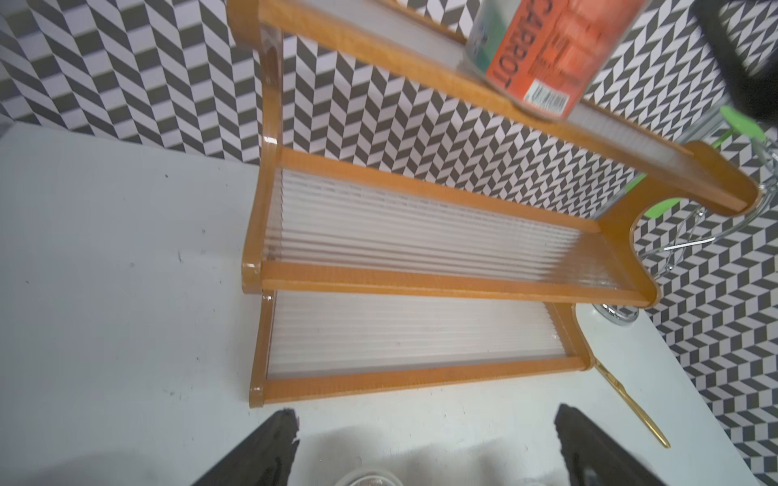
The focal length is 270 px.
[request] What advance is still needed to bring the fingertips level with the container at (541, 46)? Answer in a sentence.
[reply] The container at (541, 46) lies ahead of the gripper tips, along the gripper axis, by 12.3 centimeters.
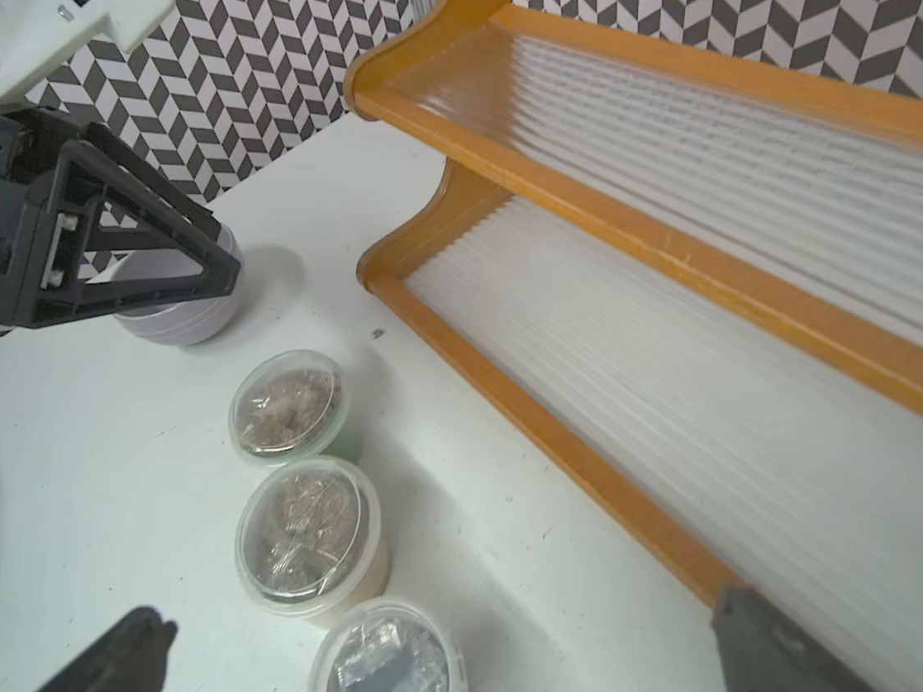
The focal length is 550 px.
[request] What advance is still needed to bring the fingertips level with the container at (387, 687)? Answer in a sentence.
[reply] The container at (387, 687) lies ahead of the gripper tips, along the gripper axis, by 8.2 centimeters.
